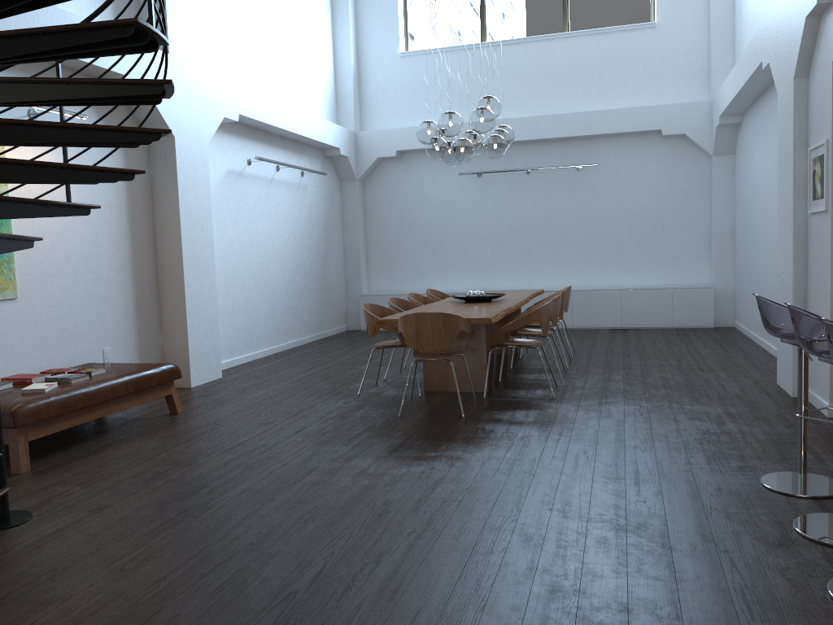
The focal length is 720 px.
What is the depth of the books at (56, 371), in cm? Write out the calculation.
Edge pixels: (40, 373), (77, 368)
True size: about 29.4 cm
Size in the image = sqrt((77 - 40)^2 + (373 - 368)^2) = 37 px
Depth = focal length * true size / size in the image = 720 * 29.4 / 37 = 572.1 cm
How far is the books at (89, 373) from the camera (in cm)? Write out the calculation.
Edge pixels: (68, 372), (105, 372)
True size: about 28.8 cm
Size in the image = 105 - 68 = 37 px
Depth = focal length * true size / size in the image = 720 * 28.8 / 37 = 560.4 cm
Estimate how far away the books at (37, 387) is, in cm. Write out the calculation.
Edge pixels: (21, 389), (57, 386)
True size: about 25.3 cm
Size in the image = sqrt((57 - 21)^2 + (389 - 386)^2) = 36 px
Depth = focal length * true size / size in the image = 720 * 25.3 / 36 = 506.0 cm
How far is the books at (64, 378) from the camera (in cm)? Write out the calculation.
Edge pixels: (45, 381), (89, 376)
True size: about 32.5 cm
Size in the image = sqrt((89 - 45)^2 + (381 - 376)^2) = 44 px
Depth = focal length * true size / size in the image = 720 * 32.5 / 44 = 531.8 cm
